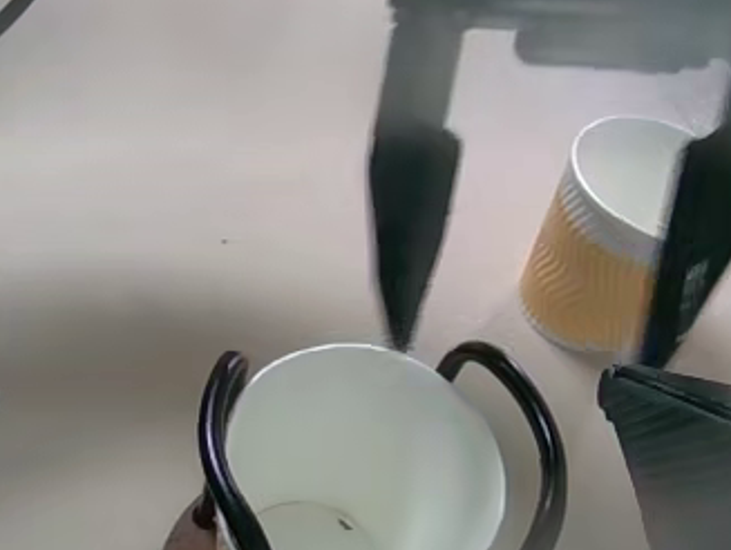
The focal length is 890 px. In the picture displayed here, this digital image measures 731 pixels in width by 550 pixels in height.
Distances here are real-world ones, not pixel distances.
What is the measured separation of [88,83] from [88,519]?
24.3 centimetres

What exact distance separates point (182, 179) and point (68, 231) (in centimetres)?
6.4

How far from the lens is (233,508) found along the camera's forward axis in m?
0.195

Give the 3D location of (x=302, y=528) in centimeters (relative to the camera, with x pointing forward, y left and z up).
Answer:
(28.6, 2.0, -8.3)

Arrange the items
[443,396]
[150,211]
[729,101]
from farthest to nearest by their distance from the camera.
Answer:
[150,211]
[443,396]
[729,101]

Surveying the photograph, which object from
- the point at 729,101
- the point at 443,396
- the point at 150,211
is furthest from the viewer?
the point at 150,211

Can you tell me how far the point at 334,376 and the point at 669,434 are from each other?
0.162 metres

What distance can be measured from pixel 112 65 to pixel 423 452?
0.995 feet

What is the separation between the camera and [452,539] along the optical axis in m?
0.242

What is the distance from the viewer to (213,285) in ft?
1.276

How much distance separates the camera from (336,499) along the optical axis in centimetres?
28.7

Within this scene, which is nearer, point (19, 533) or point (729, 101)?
point (729, 101)

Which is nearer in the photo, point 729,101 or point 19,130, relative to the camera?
point 729,101

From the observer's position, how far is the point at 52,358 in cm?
34.7

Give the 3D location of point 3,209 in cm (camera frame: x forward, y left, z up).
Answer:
(39.0, 16.7, 3.1)

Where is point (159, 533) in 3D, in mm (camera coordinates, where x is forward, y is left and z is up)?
(311, 74, -94)

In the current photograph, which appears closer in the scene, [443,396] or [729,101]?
[729,101]

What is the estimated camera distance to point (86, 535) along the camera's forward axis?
0.303 meters

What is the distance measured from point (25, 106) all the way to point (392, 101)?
297mm

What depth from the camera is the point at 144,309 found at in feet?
1.224

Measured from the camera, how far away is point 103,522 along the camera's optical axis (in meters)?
0.308

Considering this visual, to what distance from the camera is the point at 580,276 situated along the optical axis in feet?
1.263
